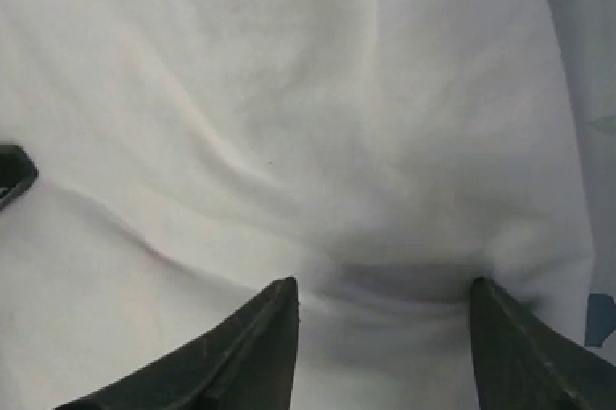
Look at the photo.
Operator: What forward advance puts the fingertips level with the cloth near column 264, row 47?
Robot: 45 mm
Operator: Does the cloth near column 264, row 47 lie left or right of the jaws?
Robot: left
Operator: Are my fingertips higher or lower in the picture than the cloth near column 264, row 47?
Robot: lower
